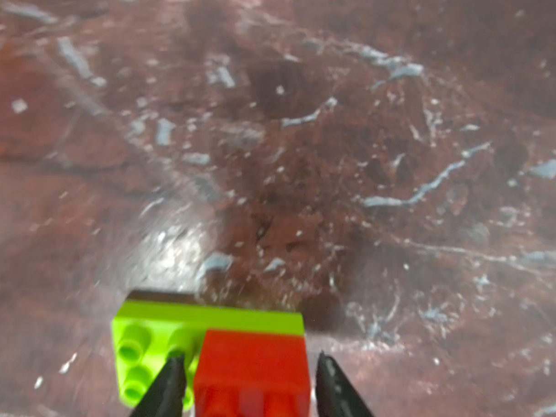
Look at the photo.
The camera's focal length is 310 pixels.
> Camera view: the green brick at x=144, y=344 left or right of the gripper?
Left.
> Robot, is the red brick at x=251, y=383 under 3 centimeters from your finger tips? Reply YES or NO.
YES.
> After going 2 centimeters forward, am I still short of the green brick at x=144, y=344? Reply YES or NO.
NO.
